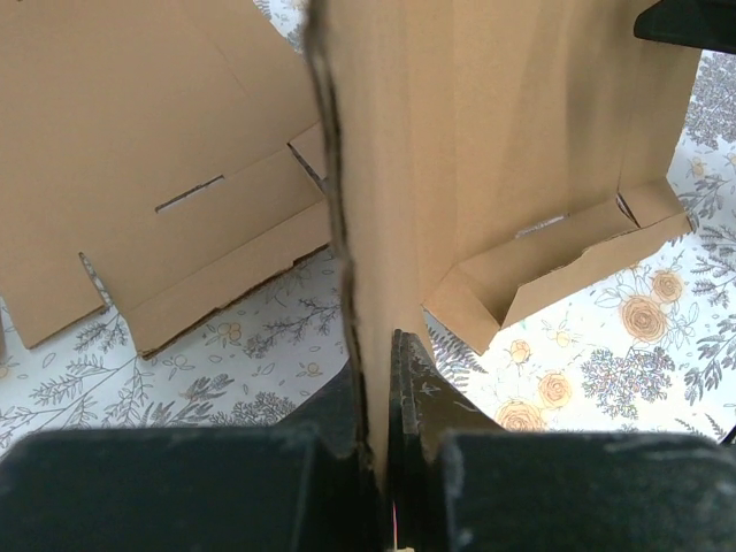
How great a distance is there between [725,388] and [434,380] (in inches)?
15.88

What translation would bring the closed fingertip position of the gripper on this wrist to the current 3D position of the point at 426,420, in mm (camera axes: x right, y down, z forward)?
(1, 3, -68)

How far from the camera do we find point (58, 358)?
0.357m

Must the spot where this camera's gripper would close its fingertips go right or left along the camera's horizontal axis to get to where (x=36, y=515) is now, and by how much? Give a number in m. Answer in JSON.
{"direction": "left", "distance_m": 0.029}

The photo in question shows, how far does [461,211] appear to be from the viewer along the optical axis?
13.99 inches

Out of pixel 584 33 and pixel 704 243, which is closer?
pixel 584 33

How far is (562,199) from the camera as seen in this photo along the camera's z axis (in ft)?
1.297

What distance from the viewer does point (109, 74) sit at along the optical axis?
0.446 m

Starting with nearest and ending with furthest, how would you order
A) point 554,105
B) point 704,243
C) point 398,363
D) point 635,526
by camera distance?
1. point 635,526
2. point 398,363
3. point 554,105
4. point 704,243

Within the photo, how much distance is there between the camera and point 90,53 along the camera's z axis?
0.452 m

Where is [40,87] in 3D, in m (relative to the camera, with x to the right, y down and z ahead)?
(-0.275, -0.159, 0.435)

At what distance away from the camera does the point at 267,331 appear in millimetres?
374

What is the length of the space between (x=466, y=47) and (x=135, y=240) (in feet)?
0.916

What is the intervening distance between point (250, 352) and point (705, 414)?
36.0cm

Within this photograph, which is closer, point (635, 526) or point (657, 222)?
point (635, 526)

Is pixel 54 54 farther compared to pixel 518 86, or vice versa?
pixel 54 54

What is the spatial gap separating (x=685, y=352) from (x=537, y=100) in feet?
0.810

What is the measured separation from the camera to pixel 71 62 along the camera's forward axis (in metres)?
0.447

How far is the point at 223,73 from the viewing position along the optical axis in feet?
1.496

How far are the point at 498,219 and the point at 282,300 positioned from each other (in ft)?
0.585

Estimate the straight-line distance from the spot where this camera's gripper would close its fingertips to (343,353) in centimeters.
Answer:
22.8

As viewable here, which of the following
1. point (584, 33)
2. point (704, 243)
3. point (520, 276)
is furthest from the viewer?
point (704, 243)

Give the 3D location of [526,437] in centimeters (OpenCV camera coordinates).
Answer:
(1.1, 1.1, 3.2)

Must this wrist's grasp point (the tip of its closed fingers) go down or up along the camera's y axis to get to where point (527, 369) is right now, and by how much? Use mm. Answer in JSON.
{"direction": "down", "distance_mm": 53}

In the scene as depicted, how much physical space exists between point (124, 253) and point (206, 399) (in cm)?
13.0

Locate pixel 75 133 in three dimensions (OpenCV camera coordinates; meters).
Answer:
(-0.240, -0.117, 0.422)

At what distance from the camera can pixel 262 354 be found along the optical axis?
14.47 inches
